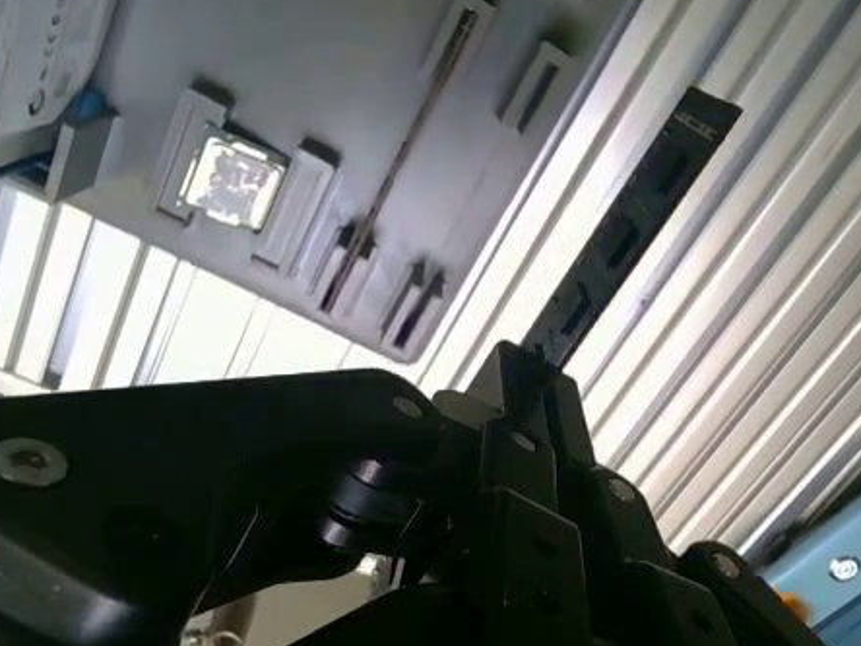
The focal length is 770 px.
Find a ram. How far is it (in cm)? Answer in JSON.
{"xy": [633, 216], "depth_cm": 13.8}
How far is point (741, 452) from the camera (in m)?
0.417
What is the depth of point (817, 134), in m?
0.333
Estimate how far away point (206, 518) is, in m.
0.076
